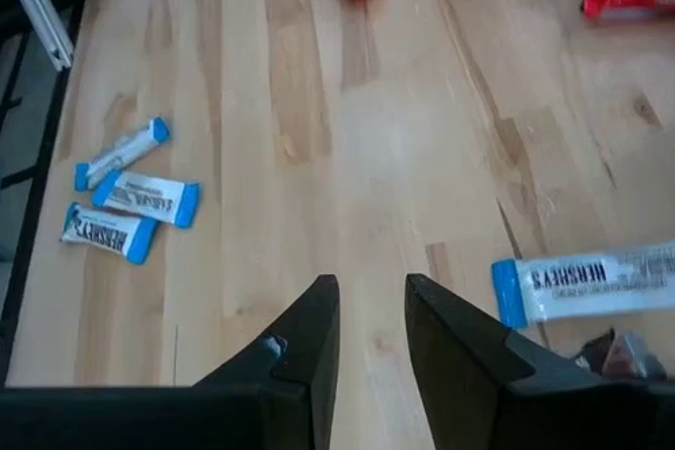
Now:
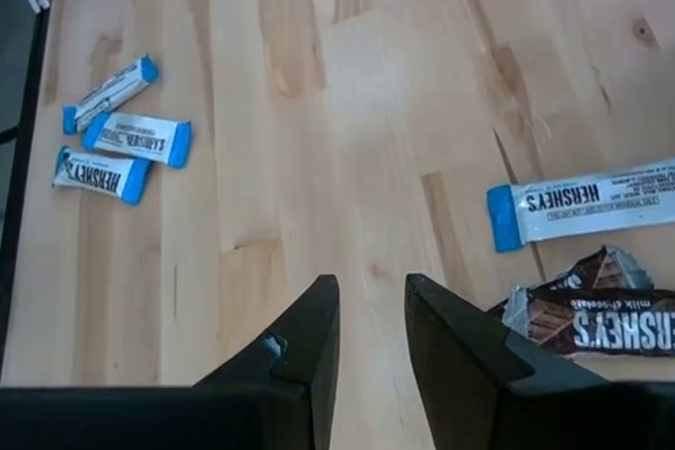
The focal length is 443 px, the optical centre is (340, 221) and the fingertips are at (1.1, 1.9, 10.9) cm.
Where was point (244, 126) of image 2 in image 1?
[250, 189]
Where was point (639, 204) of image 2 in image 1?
[646, 286]
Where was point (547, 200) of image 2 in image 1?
[552, 278]
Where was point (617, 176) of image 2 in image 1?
[623, 255]
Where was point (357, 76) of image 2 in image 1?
[363, 143]
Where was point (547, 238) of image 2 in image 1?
[552, 317]
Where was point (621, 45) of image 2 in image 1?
[622, 121]
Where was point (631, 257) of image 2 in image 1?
[640, 341]
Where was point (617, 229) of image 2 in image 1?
[625, 310]
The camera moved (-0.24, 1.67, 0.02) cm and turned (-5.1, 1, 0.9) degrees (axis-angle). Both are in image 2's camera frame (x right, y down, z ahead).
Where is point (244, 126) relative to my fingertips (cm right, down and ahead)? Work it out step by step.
Match in image 1: (250, 189)
Lens distortion: small
Without the rotation = (250, 189) rotated by (5.1, -1, -0.9) degrees = (240, 150)
Disparity in y = 150 − 126 = 24 px
Pixels from centre = 150 − 221 = -71 px
Depth = (focal length × move down − pixels from centre × move ahead) ÷ disparity = (443 × 1.67 − (-71) × 0.02) ÷ 24 = (739.81 − (-1.42)) ÷ 24 = 741.23 ÷ 24 = 30.9 cm
Right of the camera = (x − centre x) × depth ÷ focal length = (244 − 340) × 30.9 ÷ 443 = -6.7 cm
Down from the camera = (y − centre y) × depth ÷ focal length = (126 − 221) × 30.9 ÷ 443 = -6.6 cm
From the fingertips = (right, down, depth) − fingertips = (-6.7, -6.6, 30.9) − (1.1, 1.9, 10.9) = (-7.8, -8.5, 20.0) cm
Between the fingers? no
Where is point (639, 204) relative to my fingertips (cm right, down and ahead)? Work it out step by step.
Match in image 1: (646, 286)
Lens distortion: small
Without the rotation = (646, 286) rotated by (5.1, -1, -0.9) degrees = (633, 241)
Disparity in y = 241 − 204 = 37 px
Pixels from centre = 241 − 221 = 20 px
Depth = (focal length × move down − pixels from centre × move ahead) ÷ disparity = (443 × 1.67 − 20 × 0.02) ÷ 37 = (739.81 − 0.4) ÷ 37 = 739.41 ÷ 37 = 20.0 cm
Right of the camera ≈ 13.7 cm
Down from the camera ≈ -0.8 cm
From the fingertips = (right, down, depth) − fingertips = (13.7, -0.8, 20.0) − (1.1, 1.9, 10.9) = (12.6, -2.7, 9.1) cm
Between the fingers? no
